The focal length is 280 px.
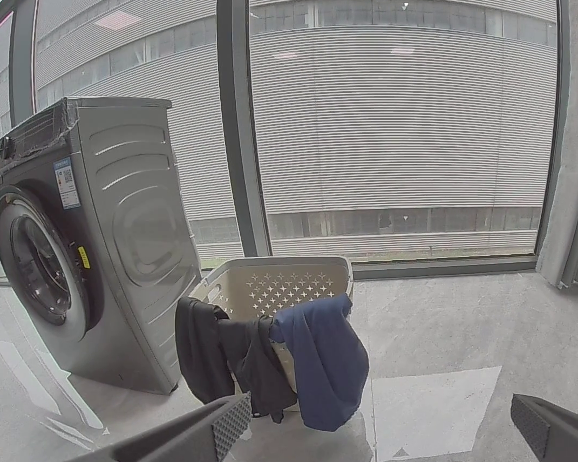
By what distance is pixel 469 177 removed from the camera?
3.610 ft

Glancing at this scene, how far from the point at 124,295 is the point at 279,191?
2.634 ft

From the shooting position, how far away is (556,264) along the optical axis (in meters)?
0.848

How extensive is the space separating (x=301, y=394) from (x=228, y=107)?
1.017m

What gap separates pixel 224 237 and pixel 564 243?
5.176 ft

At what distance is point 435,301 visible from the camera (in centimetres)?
101.5

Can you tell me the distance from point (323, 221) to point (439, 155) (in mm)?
610

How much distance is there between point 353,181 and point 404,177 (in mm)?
232

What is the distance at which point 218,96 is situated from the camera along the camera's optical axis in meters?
1.199

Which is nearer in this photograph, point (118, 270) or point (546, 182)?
point (118, 270)

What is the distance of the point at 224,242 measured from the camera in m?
1.446

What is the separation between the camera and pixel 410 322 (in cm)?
92.7

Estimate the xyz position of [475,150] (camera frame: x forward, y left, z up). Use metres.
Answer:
(1.058, -0.809, 0.389)

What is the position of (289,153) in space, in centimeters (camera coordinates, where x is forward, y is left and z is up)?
(125.2, 0.6, 34.4)

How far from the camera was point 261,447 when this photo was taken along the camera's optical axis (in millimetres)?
588

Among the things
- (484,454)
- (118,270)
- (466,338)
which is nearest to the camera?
(484,454)

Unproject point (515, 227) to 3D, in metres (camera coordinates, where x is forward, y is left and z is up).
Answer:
(1.112, -1.120, 0.040)

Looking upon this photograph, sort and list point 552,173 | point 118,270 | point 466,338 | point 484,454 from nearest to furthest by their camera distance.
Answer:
point 484,454 → point 118,270 → point 466,338 → point 552,173

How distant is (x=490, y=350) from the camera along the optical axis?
690mm

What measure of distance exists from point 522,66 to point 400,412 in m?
1.475

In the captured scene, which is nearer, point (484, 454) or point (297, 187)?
point (484, 454)

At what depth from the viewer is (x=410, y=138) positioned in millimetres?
1114

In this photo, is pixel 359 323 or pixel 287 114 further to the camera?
pixel 287 114
